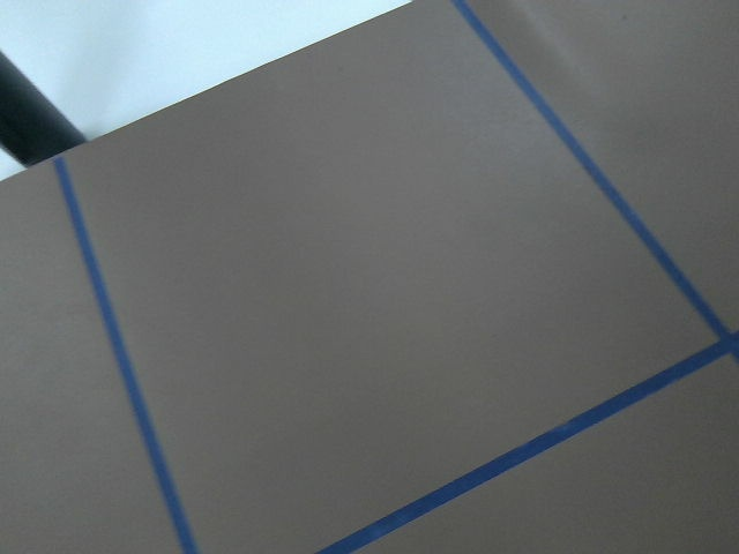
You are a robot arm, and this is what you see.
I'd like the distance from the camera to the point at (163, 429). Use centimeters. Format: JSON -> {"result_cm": 37.6}
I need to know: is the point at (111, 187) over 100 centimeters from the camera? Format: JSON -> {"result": false}
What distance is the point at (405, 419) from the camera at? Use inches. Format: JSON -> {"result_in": 14.6}
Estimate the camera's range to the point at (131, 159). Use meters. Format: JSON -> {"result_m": 0.460}
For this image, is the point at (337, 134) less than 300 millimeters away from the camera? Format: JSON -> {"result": false}
